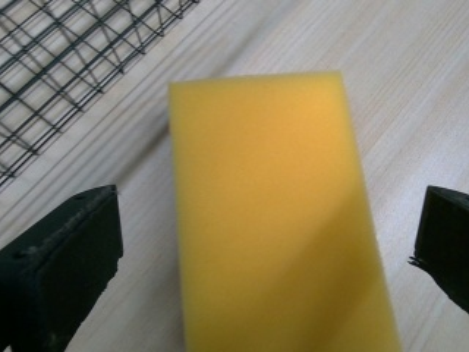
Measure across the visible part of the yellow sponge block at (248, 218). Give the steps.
True size ~ 6.6 cm
Edge pixels: (178, 223), (368, 210)
Size in pixels = sqrt((368 - 178)**2 + (223 - 210)**2) = 190 px
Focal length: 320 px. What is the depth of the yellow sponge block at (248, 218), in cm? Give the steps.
Distance = focal length * true size / size in pixels = 320 * 6.6 / 190 = 11.1 cm
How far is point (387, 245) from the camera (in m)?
0.144
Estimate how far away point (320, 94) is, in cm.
12.1
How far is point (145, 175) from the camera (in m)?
0.143
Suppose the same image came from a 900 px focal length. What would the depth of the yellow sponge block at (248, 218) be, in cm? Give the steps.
Distance = focal length * true size / size in pixels = 900 * 6.6 / 190 = 31.3 cm
